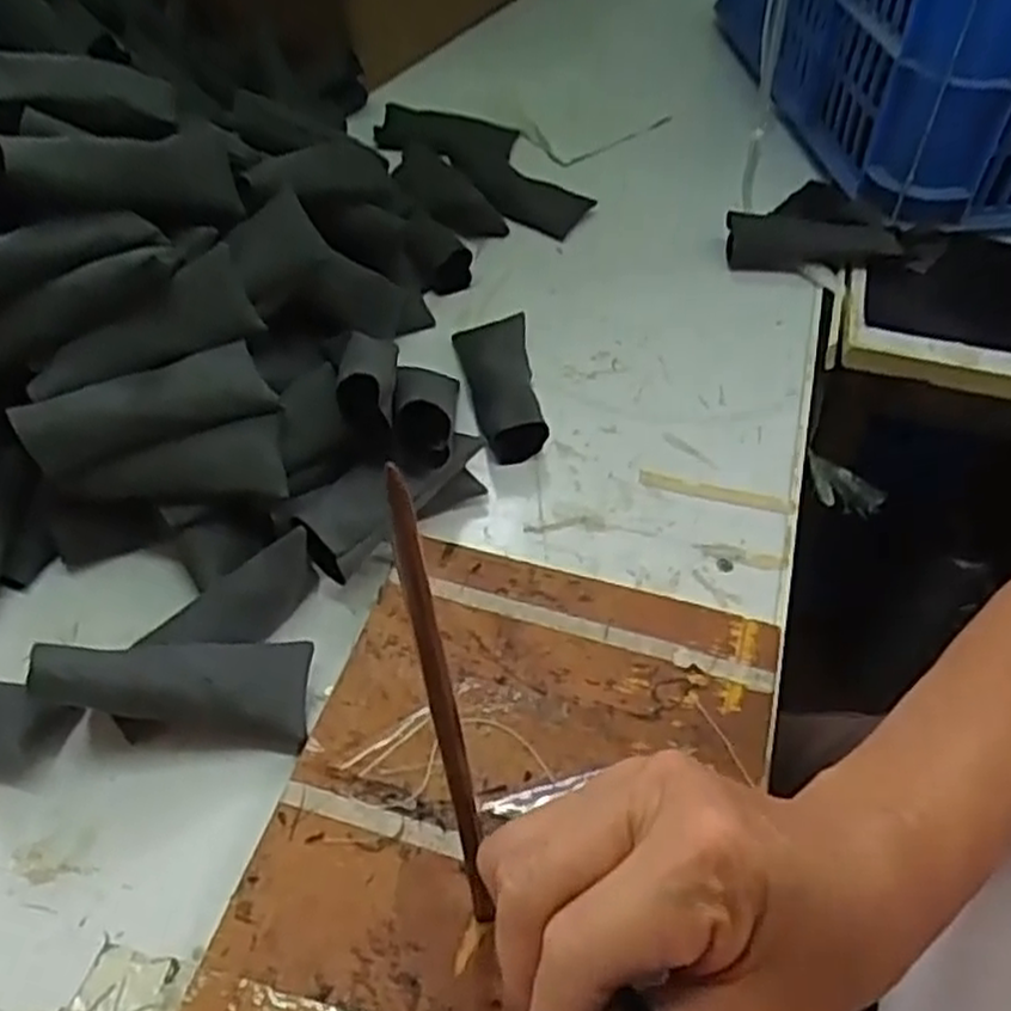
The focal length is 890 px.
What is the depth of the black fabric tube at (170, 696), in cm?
36.1
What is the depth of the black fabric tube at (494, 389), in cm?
49.0
